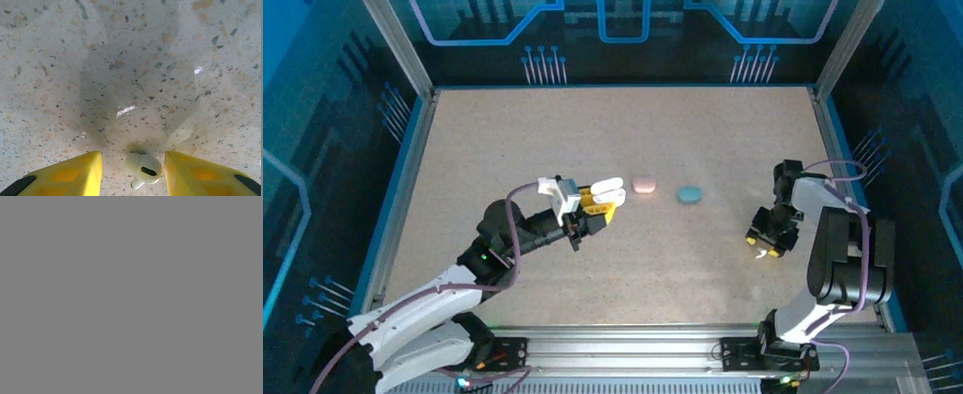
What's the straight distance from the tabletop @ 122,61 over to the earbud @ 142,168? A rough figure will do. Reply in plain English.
Estimated: 6 centimetres.
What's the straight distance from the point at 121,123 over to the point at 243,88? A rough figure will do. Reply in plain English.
Estimated: 6 centimetres.
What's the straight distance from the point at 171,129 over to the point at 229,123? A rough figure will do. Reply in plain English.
Estimated: 3 centimetres.
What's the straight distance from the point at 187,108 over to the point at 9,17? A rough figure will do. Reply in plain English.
Estimated: 9 centimetres.
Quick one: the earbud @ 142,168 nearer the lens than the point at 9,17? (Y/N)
N.
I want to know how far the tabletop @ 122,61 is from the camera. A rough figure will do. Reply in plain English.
It's roughly 7 centimetres from the lens.
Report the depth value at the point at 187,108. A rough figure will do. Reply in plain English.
I'd estimate 8 centimetres.
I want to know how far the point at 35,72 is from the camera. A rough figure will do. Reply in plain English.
Depth: 7 centimetres.
